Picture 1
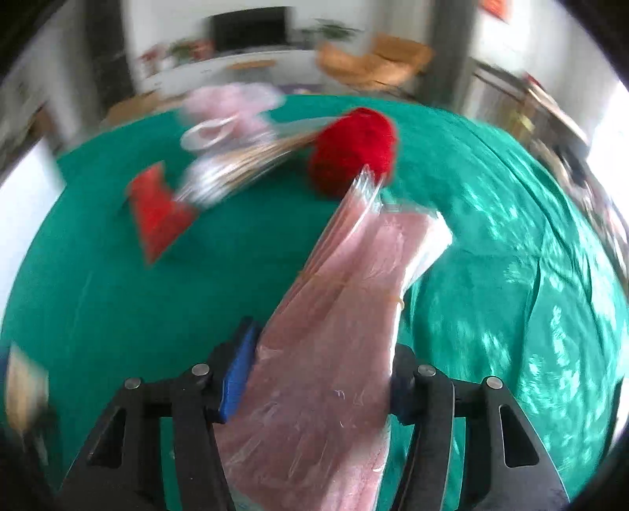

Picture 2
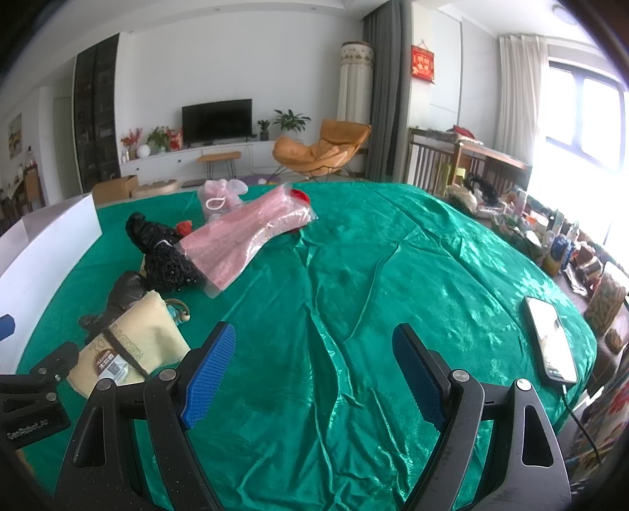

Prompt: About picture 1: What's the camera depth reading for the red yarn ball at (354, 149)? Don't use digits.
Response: fifteen centimetres

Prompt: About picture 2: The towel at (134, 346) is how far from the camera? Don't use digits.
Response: fourteen centimetres

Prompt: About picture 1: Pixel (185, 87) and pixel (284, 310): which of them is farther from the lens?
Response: pixel (185, 87)

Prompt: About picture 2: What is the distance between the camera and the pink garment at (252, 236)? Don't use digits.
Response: thirty-one centimetres

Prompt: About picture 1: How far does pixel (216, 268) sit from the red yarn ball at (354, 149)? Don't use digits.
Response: twelve centimetres

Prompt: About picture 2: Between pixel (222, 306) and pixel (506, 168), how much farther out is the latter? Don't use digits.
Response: one hundred ninety-six centimetres

